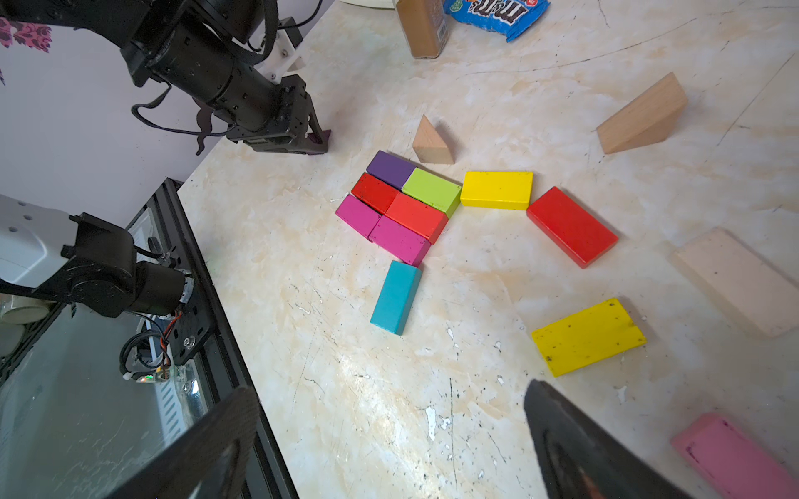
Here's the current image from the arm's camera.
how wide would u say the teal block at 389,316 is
1.3 inches
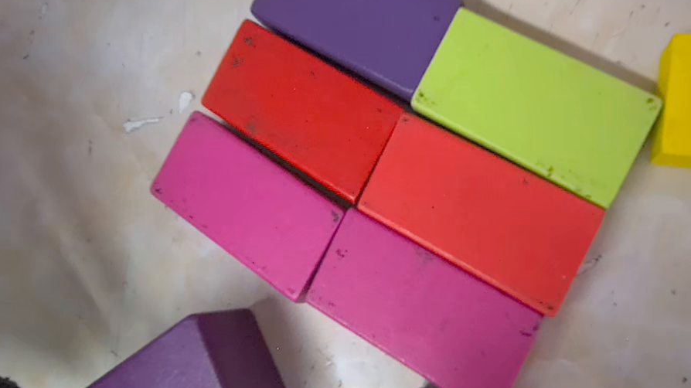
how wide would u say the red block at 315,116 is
1.2 inches
